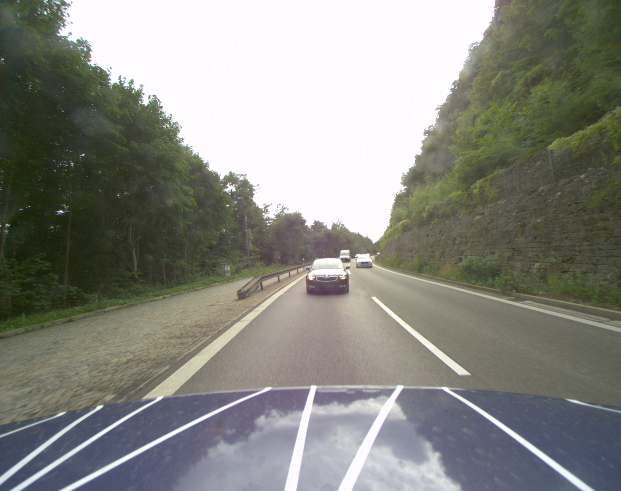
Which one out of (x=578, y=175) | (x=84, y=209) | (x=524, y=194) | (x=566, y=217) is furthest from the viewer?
(x=84, y=209)

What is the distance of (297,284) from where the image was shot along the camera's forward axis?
50.2 ft

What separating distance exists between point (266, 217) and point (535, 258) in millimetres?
65582

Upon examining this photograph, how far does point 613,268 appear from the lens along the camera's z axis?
6452 mm

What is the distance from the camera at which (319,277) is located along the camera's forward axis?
1148cm

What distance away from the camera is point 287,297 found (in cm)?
1034

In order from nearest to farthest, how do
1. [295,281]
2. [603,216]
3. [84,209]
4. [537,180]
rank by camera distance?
[603,216] → [537,180] → [295,281] → [84,209]

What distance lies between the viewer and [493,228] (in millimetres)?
11818

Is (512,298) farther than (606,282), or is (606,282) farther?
(512,298)

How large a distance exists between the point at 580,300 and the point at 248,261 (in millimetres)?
39717

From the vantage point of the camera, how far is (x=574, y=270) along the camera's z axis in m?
7.44

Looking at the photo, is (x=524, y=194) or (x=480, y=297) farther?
(x=524, y=194)

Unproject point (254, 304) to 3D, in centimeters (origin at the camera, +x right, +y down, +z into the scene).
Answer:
(-201, 214, 912)

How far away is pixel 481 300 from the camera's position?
28.1 ft

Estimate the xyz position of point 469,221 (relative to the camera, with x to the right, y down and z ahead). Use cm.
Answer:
(884, -133, 1421)

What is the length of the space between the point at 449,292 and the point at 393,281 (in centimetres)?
500

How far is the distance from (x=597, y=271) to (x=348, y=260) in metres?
47.6

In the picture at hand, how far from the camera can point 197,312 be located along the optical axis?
8847 mm

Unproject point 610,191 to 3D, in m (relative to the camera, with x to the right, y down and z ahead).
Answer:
(8.25, -1.47, 7.00)

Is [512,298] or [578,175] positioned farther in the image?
[578,175]

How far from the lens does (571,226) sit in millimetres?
7938

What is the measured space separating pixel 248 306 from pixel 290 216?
50955 mm

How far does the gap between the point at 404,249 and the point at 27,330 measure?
88.8 ft
